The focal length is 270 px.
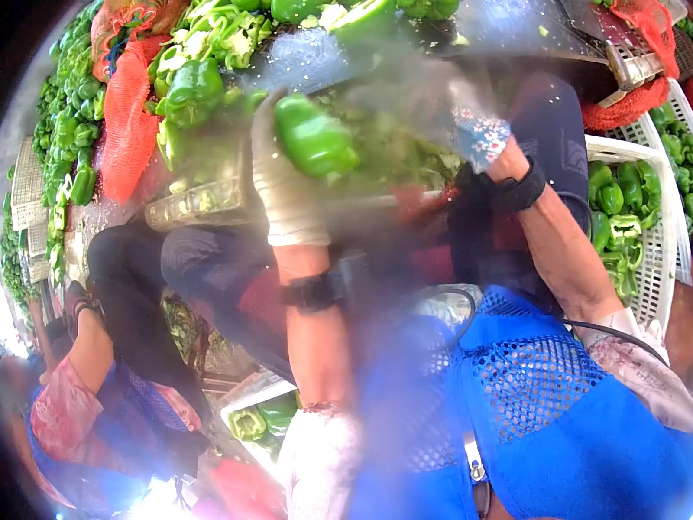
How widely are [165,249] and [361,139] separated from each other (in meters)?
0.355

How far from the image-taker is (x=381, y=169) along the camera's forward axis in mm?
407

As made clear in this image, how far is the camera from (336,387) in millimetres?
280

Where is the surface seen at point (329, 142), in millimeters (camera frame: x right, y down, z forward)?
(-18, -105, 223)

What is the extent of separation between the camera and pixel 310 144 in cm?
22.2

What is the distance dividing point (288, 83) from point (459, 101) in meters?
0.238

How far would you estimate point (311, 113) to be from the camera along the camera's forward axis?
0.215 meters

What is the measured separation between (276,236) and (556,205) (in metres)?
0.259

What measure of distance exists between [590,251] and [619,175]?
406 millimetres

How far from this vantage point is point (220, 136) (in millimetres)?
342

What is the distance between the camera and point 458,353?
0.235 metres

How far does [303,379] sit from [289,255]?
0.451 feet

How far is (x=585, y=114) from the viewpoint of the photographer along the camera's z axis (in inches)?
12.37

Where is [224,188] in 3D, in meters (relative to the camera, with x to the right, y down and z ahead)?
(-0.190, -0.109, 0.369)

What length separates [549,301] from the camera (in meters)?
0.251

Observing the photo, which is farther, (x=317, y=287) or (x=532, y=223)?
(x=317, y=287)

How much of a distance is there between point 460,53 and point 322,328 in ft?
1.221

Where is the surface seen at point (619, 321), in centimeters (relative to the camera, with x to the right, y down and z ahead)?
(23.6, 5.3, 13.5)

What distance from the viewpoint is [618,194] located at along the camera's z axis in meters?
0.303
